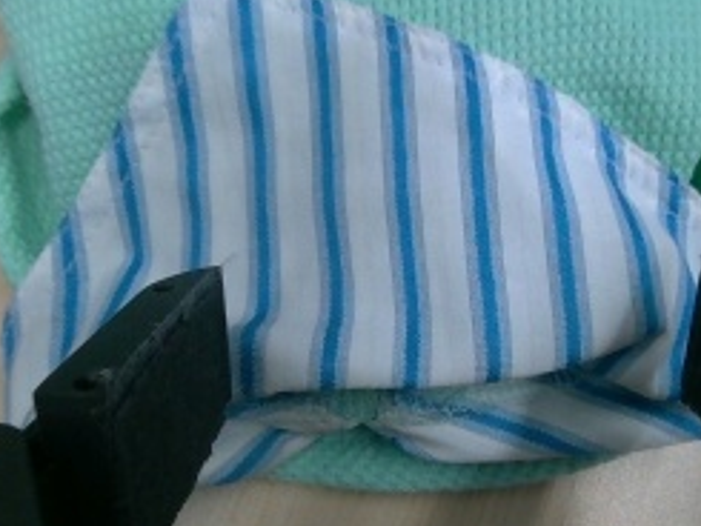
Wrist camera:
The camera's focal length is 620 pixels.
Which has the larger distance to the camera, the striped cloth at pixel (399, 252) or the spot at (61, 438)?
The striped cloth at pixel (399, 252).
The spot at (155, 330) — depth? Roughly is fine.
3 inches.
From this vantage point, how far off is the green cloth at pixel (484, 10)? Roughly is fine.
4 inches.
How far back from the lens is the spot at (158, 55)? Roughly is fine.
4 inches.
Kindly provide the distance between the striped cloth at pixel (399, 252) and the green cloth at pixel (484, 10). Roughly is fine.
2 inches.
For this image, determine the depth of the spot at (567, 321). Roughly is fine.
4 inches.
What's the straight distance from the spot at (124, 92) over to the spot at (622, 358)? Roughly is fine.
4 inches.
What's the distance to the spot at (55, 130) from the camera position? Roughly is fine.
5 inches.
